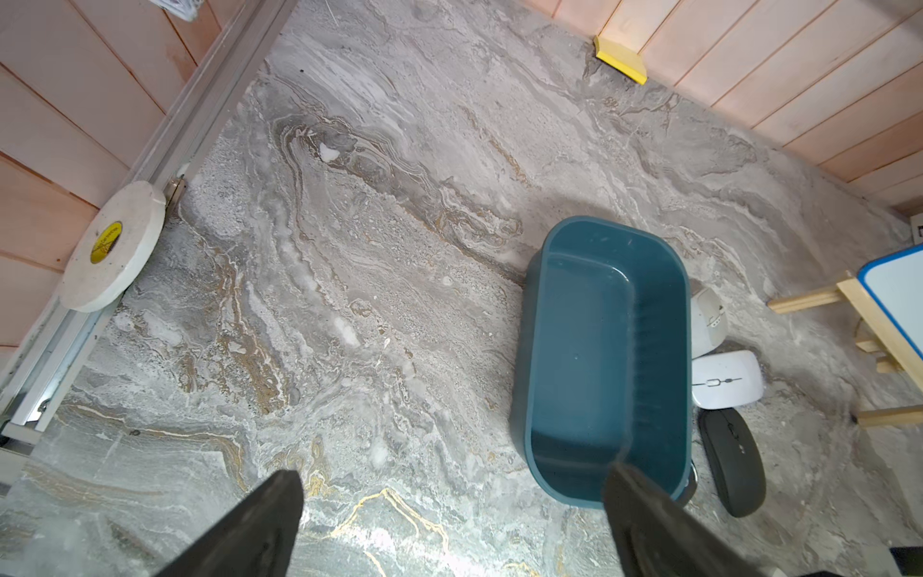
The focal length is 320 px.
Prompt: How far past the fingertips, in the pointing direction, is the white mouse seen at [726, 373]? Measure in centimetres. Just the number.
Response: 22.7

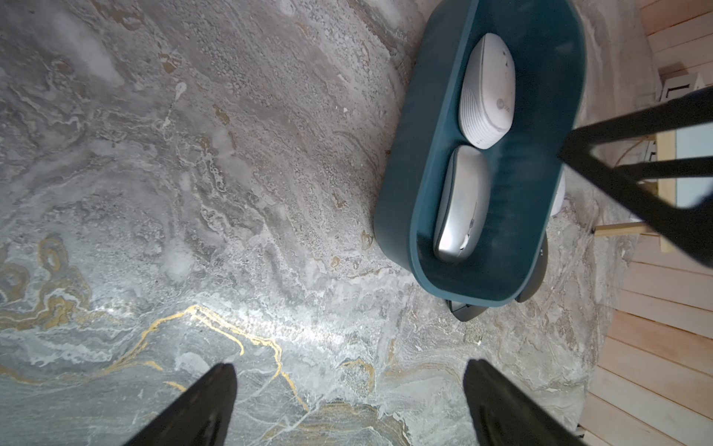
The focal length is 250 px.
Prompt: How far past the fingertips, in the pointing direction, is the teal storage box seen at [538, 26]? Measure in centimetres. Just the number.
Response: 19.7

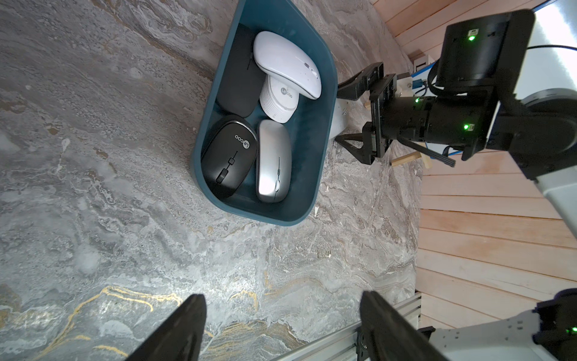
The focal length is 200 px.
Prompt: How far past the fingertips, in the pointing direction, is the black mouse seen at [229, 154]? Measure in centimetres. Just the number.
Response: 15.8

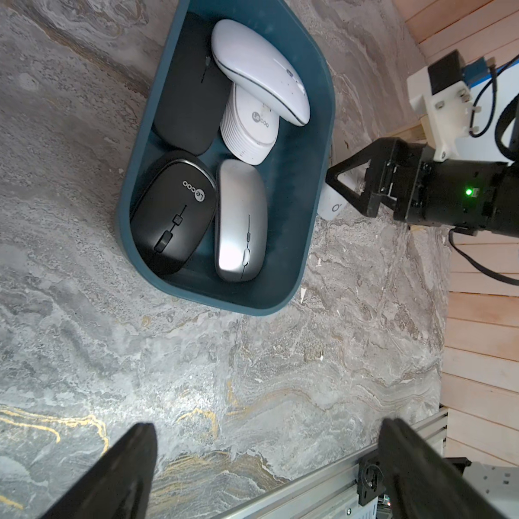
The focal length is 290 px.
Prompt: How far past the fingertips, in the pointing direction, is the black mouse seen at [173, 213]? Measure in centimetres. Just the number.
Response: 15.3

